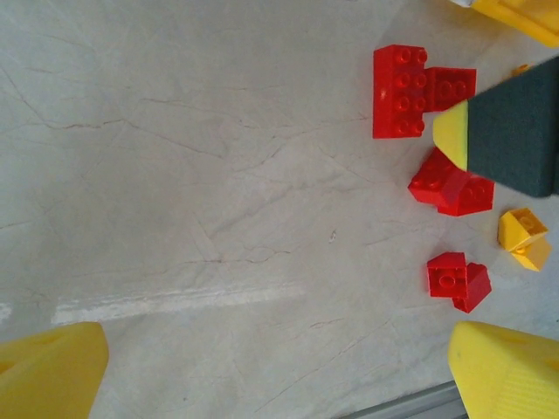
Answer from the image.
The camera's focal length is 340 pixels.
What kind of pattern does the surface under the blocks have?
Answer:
It has thin, brownish, crack-like veins running across it, like marble.
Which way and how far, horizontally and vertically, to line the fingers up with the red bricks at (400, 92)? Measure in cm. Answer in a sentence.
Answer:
Translate 8.8 cm to the right and 4.2 cm up.
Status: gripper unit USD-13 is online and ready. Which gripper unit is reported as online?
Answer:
Unit USD-13.
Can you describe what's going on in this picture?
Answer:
A gripper's camera looks down on a pale, stone-like surface with a few toy building blocks gathered toward the right. Most of the blocks are red, with some yellow ones nearby. Yellow fingertips poke in at the bottom corners, and a dark piece with a yellow tip reaches in from the right.
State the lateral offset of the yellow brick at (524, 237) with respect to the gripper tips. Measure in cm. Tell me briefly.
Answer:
Estimate: 24.2 cm to the right.
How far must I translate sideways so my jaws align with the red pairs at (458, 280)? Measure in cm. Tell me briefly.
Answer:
Should be 16.4 cm to the right.
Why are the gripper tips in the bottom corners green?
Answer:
They aren't green; they're yellow.
